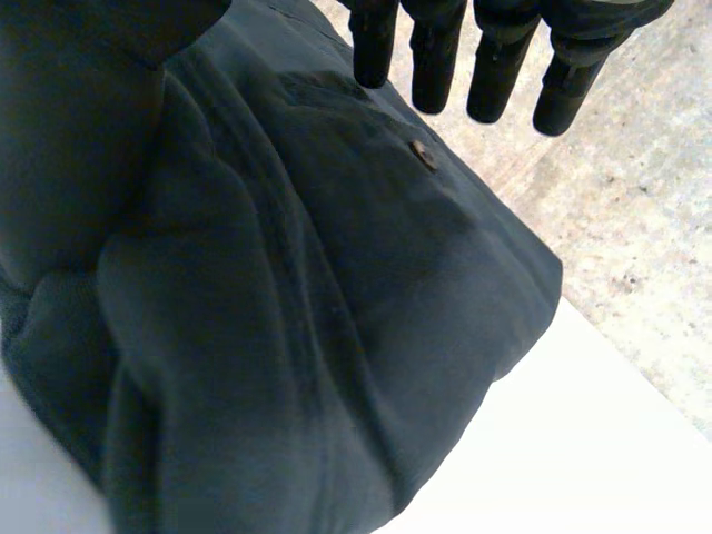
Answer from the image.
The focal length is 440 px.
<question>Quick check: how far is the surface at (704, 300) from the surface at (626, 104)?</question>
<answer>26.5 cm</answer>
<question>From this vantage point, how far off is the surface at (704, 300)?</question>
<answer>52.5 cm</answer>
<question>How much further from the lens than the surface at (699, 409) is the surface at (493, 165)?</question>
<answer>12.9 cm</answer>
